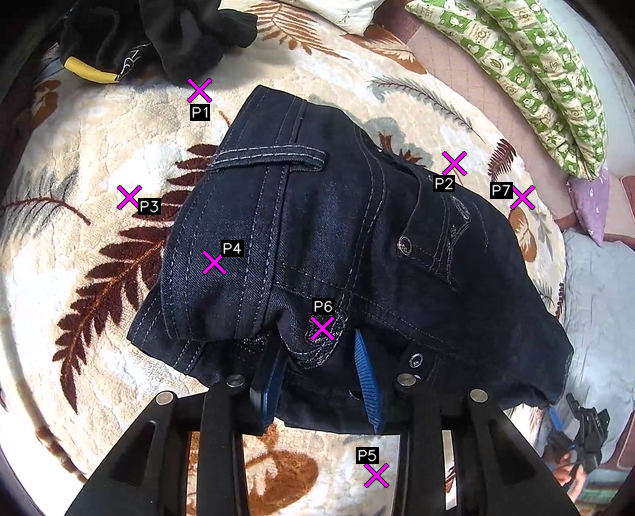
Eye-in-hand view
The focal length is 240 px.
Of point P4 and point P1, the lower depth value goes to point P4.
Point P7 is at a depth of 36.6 cm.
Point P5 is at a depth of 16.9 cm.
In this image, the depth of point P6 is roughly 10.9 cm.
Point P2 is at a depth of 27.0 cm.
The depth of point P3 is 12.3 cm.
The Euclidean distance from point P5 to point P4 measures 23.5 cm.
